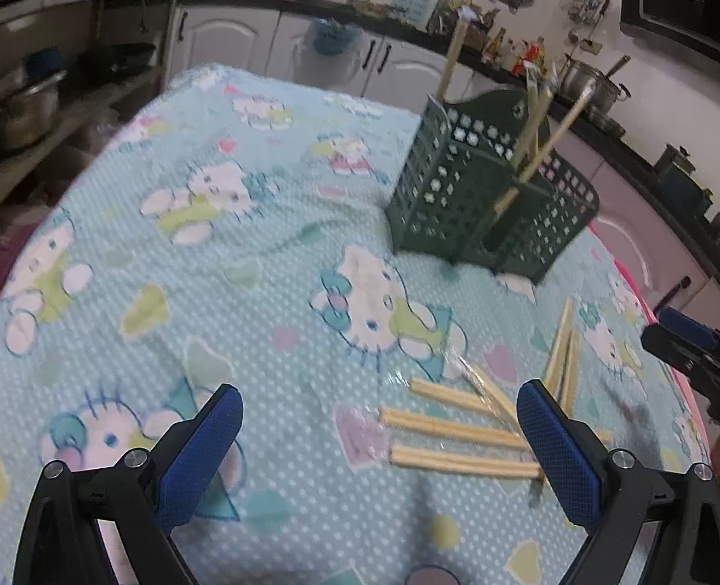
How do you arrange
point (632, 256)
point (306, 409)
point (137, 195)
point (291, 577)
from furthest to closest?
point (632, 256) > point (137, 195) > point (306, 409) > point (291, 577)

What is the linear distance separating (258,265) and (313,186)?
12.3 cm

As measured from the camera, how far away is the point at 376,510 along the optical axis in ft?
0.46

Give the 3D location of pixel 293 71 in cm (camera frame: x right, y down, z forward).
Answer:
(-26.9, -86.3, 110.2)

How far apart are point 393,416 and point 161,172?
0.28 m

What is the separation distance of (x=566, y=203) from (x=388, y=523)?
282mm

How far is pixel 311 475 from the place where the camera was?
0.474ft

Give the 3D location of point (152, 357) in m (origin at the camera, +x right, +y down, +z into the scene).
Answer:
(-0.113, 0.035, 0.155)

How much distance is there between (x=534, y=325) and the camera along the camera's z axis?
0.903ft

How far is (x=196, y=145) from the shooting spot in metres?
0.31

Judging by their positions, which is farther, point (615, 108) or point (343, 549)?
point (615, 108)

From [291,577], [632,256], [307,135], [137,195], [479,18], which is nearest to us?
[291,577]

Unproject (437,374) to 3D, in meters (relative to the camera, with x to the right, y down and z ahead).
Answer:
(0.050, 0.053, 0.210)

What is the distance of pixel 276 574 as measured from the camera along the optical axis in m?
0.11

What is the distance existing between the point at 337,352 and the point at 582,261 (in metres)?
0.41

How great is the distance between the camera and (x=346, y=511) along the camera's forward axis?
136 millimetres

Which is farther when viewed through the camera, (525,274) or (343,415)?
(525,274)

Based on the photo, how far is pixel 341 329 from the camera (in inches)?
8.24

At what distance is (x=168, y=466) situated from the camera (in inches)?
2.54

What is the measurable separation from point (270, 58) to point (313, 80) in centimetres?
20.1

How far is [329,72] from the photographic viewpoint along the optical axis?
44.18 inches

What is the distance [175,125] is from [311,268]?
280mm

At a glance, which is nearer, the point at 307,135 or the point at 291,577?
the point at 291,577
